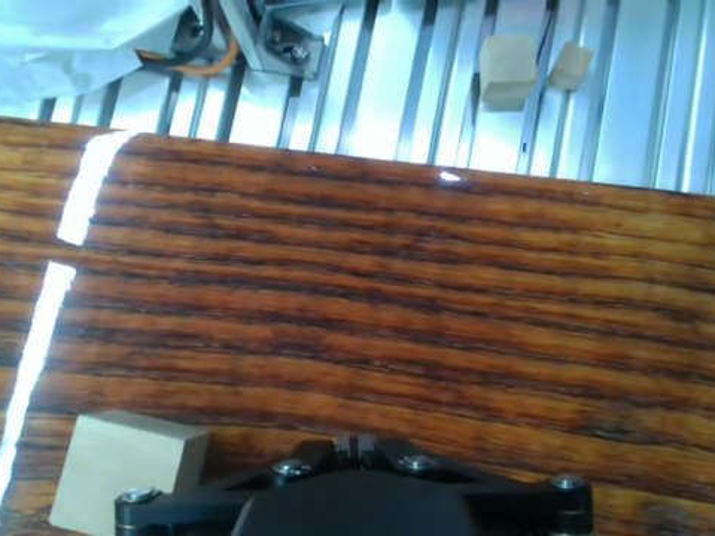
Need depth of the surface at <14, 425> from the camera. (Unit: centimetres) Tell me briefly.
In camera coordinates, the surface at <14, 425> has a depth of 42.4 cm.
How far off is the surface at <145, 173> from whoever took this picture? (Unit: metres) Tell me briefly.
From the lens, the surface at <145, 173> is about 0.444 m away.
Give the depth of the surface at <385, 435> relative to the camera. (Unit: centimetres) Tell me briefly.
The z-distance from the camera to the surface at <385, 435> is 41.4 cm.
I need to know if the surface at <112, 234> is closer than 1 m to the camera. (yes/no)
Yes
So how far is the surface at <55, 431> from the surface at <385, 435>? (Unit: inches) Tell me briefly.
The distance separating the surface at <55, 431> and the surface at <385, 435> is roughly 8.0 in.
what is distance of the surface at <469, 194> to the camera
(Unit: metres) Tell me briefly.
The distance between the lens and the surface at <469, 194> is 0.434 m.
